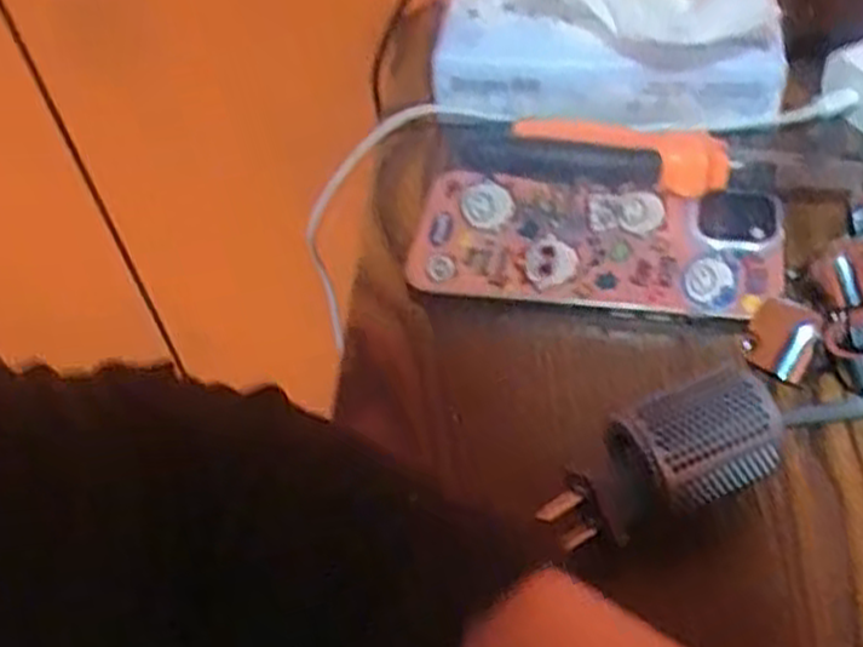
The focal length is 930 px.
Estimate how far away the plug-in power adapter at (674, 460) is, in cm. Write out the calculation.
Endpoints: (535, 518), (776, 405)
Actual size ≈ 8.1 cm
Apparent size = sqrt((776 - 535)^2 + (518 - 405)^2) = 266 px
Depth = focal length * actual size / apparent size = 930 * 8.1 / 266 = 28.3 cm
